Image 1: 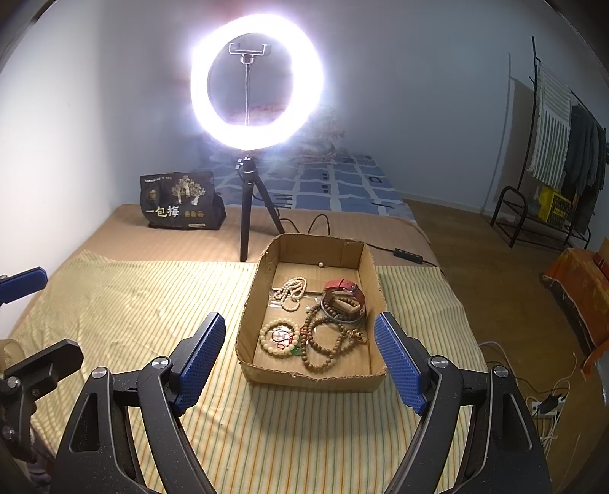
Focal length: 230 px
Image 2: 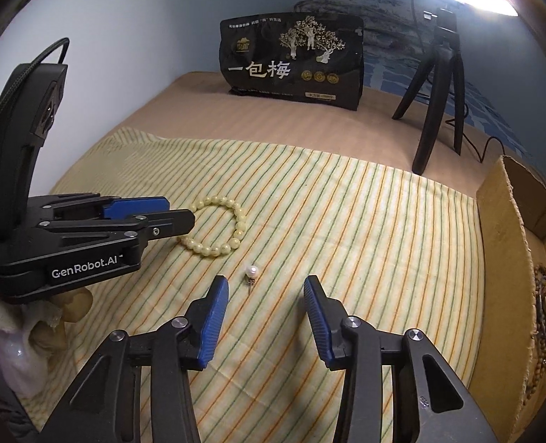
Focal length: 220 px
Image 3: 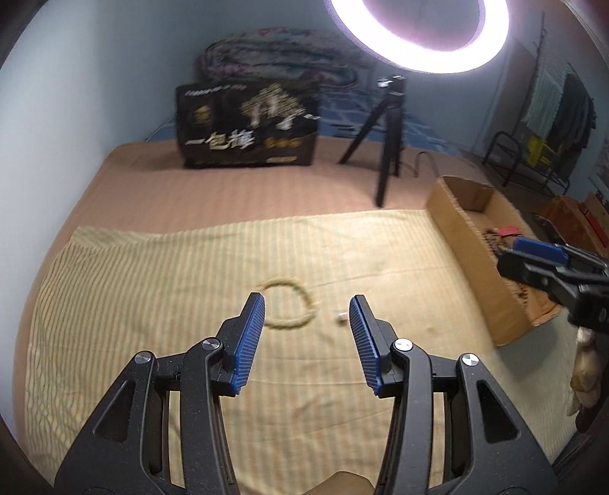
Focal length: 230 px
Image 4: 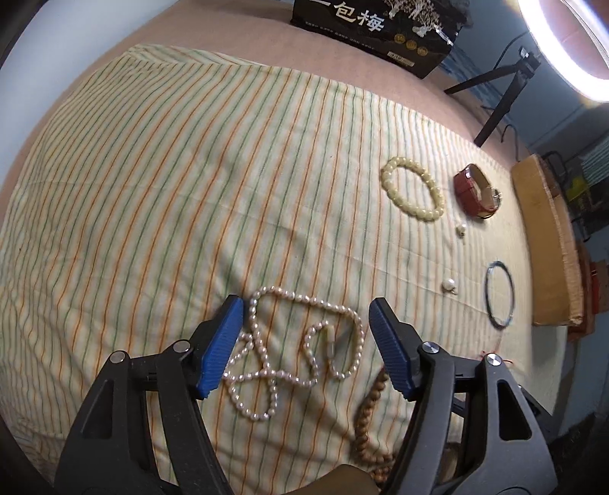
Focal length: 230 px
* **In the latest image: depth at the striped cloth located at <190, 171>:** 125 mm
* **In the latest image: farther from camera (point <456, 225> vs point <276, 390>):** point <456, 225>
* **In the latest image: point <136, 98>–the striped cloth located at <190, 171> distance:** 99 mm
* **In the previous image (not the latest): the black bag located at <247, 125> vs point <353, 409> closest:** point <353, 409>
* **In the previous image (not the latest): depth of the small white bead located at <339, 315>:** 212 mm
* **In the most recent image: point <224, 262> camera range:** 117 mm
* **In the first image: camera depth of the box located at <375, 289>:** 328 mm
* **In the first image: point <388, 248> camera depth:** 509 mm
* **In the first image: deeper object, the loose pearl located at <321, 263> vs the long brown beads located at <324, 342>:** the loose pearl
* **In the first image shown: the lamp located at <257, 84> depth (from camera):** 1184 mm
